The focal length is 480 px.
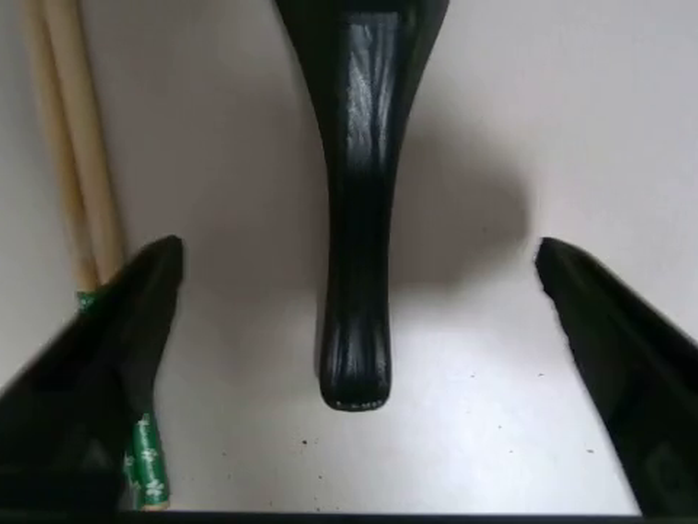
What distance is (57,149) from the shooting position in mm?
141

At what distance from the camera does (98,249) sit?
0.152 m

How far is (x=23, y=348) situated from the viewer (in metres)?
0.159

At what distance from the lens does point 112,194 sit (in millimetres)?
151

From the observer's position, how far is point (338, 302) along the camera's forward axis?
14.0cm

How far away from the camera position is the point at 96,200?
14.6cm

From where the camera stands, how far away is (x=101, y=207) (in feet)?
0.485

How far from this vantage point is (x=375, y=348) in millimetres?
146

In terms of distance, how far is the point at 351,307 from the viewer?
0.464ft
